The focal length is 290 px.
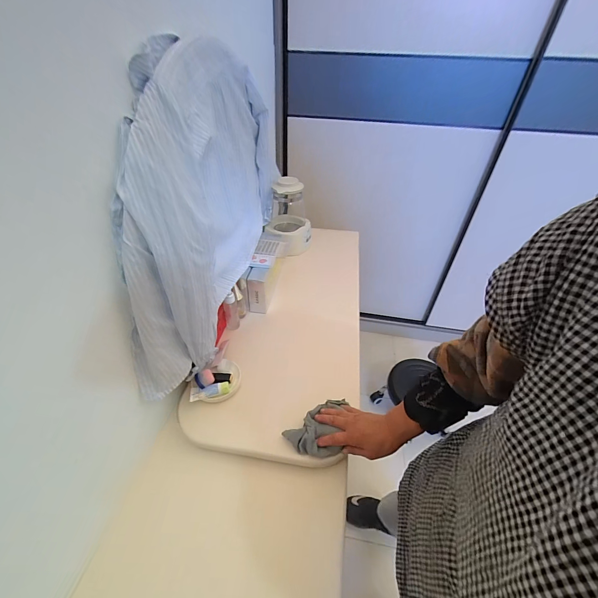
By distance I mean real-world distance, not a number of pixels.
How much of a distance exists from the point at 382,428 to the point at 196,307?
400mm

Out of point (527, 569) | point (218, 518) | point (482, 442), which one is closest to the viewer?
point (527, 569)

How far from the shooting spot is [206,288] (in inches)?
21.20

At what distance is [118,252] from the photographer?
42.5 centimetres

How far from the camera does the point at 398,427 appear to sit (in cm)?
50.2

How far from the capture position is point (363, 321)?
5.901 ft

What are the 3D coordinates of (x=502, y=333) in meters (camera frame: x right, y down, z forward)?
(0.182, 0.031, 0.257)

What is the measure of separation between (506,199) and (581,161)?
12.61 inches

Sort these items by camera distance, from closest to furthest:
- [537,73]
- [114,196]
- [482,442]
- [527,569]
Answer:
1. [527,569]
2. [482,442]
3. [114,196]
4. [537,73]

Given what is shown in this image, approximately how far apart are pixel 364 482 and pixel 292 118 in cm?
154.6

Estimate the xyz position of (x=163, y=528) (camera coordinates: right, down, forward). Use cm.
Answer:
(-22.8, 38.8, 48.6)

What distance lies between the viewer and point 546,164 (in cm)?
129.4

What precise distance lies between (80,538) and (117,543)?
5.5 cm

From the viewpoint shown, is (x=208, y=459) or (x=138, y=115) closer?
(x=138, y=115)

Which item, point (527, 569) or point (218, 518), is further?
point (218, 518)

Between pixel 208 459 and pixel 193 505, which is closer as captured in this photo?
pixel 193 505

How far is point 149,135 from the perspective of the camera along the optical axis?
0.412 metres

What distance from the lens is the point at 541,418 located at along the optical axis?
20.0 cm

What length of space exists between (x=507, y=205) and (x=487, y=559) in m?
1.624

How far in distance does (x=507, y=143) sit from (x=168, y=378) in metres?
1.499

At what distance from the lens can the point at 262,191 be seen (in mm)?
999

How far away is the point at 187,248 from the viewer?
1.560 feet

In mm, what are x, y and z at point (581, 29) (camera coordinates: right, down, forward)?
(955, -912, 973)
